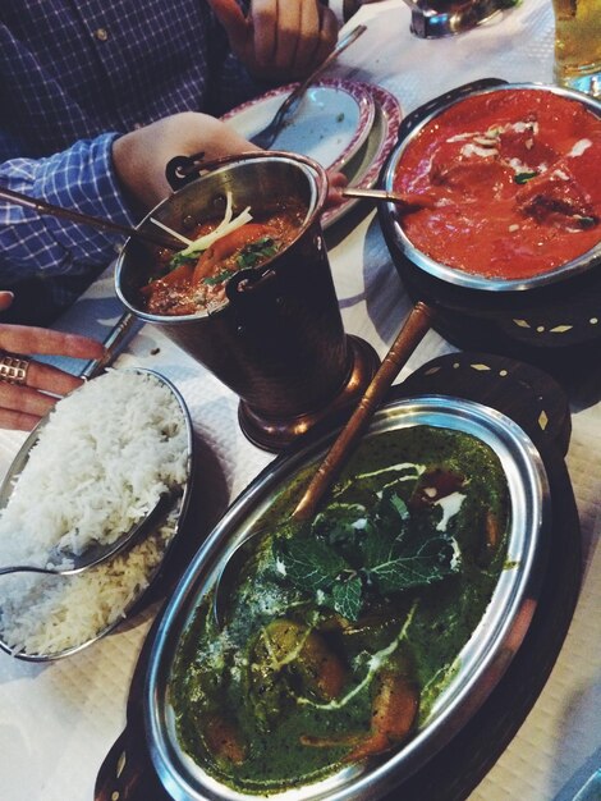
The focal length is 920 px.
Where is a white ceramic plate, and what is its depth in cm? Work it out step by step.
Position in the image: (313, 120)
Edge pixels: (221, 118), (372, 120)
Span in pixels = sqrt((372 - 221)**2 + (120 - 118)**2) = 151 px
Actual span ~ 11.2 cm
Distance = focal length * actual span / span in pixels = 920 * 11.2 / 151 = 68.2 cm
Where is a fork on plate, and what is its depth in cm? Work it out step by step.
Position in the image: (299, 92)
Edge pixels: (256, 145), (358, 26)
Span in pixels = sqrt((358 - 256)**2 + (145 - 26)**2) = 157 px
Actual span ~ 12.2 cm
Distance = focal length * actual span / span in pixels = 920 * 12.2 / 157 = 71.5 cm
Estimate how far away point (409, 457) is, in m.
0.437
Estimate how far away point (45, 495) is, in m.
0.504
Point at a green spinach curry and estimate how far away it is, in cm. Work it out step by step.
Position in the image: (345, 613)
Edge pixels: (212, 774), (486, 447)
Span in pixels = sqrt((486 - 212)**2 + (774 - 447)**2) = 427 px
Actual span ~ 18.2 cm
Distance = focal length * actual span / span in pixels = 920 * 18.2 / 427 = 39.2 cm
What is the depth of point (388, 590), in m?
0.385
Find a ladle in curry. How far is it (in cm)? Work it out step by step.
Position in the image: (338, 447)
Edge pixels: (215, 618), (432, 309)
Span in pixels = sqrt((432 - 215)**2 + (618 - 309)**2) = 378 px
Actual span ~ 18.4 cm
Distance = focal length * actual span / span in pixels = 920 * 18.4 / 378 = 44.8 cm
